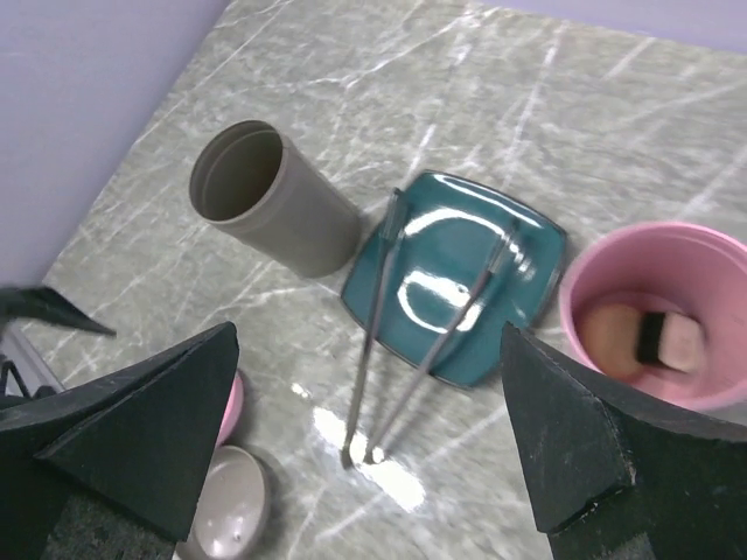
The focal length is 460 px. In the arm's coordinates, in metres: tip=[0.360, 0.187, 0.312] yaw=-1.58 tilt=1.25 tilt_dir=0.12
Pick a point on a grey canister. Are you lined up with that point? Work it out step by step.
Grey canister: pixel (255, 187)
Spot straight below the gripper: (504, 403)
Error right in the image ≈ -0.223 m
Error up in the image ≈ 0.219 m
Image right, in the arm's axes = (cos(yaw), sin(yaw)) = (cos(-1.58), sin(-1.58)) = (-0.009, -1.000)
Image up, in the arm's axes = (-sin(yaw), cos(yaw)) = (1.000, -0.009)
Move = error right × image right + error up × image up = -0.223 × (-0.009, -1.000) + 0.219 × (1.000, -0.009) = (0.221, 0.221) m
Goal = tip + move = (0.360, 0.187) + (0.221, 0.221) = (0.581, 0.408) m
Length of the move = √(0.221² + 0.221²) = 0.313 m
Lined up (within 0.02 m)? 0.313 ≥ 0.02, so no
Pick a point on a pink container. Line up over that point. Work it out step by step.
Pink container: pixel (685, 268)
Spot straight below the gripper: (504, 403)
Error right in the image ≈ 0.139 m
Error up in the image ≈ 0.074 m
Image right, in the arm's axes = (cos(yaw), sin(yaw)) = (cos(-1.58), sin(-1.58)) = (-0.009, -1.000)
Image up, in the arm's axes = (-sin(yaw), cos(yaw)) = (1.000, -0.009)
Move = error right × image right + error up × image up = 0.139 × (-0.009, -1.000) + 0.074 × (1.000, -0.009) = (0.073, -0.140) m
Goal = tip + move = (0.360, 0.187) + (0.073, -0.140) = (0.433, 0.047) m
Length of the move = √(0.073² + (-0.140)²) = 0.158 m
Already lined up (within 0.02 m)? 0.158 ≥ 0.02, so no
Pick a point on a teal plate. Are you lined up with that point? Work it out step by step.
Teal plate: pixel (458, 216)
Spot straight below the gripper: (504, 403)
Error right in the image ≈ -0.027 m
Error up in the image ≈ 0.182 m
Image right, in the arm's axes = (cos(yaw), sin(yaw)) = (cos(-1.58), sin(-1.58)) = (-0.009, -1.000)
Image up, in the arm's axes = (-sin(yaw), cos(yaw)) = (1.000, -0.009)
Move = error right × image right + error up × image up = -0.027 × (-0.009, -1.000) + 0.182 × (1.000, -0.009) = (0.182, 0.025) m
Goal = tip + move = (0.360, 0.187) + (0.182, 0.025) = (0.542, 0.212) m
Length of the move = √(0.182² + 0.025²) = 0.184 m
Lined up (within 0.02 m)? 0.184 ≥ 0.02, so no
